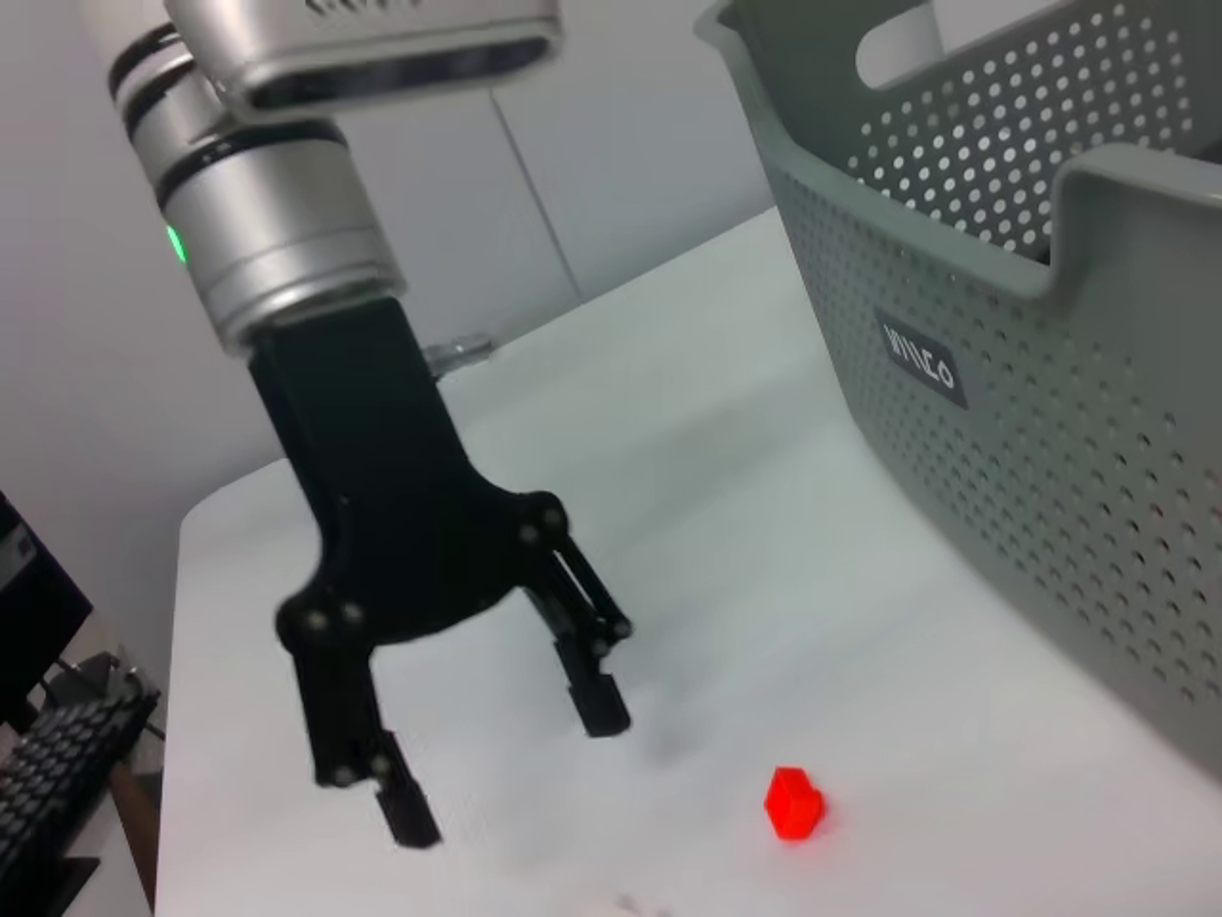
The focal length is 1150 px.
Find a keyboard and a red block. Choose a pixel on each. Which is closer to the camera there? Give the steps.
Keyboard: pixel (52, 778), depth ≈ 94.2 cm
Red block: pixel (795, 807), depth ≈ 36.2 cm
Compare the depths: 36.2 < 94.2
Closer: red block
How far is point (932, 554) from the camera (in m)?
0.451
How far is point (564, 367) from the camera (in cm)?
73.3
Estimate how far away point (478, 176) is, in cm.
78.4
